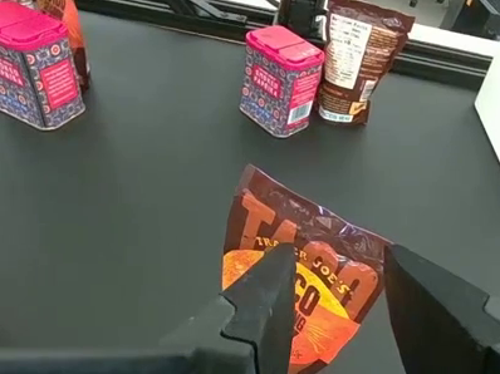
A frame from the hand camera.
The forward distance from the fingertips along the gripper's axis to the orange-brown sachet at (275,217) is 7.1 cm.
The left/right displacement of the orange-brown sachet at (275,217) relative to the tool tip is 2.2 cm to the left.
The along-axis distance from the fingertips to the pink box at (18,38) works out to 21.6 cm.
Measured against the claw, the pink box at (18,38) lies left.
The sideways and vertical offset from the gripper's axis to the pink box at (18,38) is 21.6 cm to the left and 5.7 cm up.
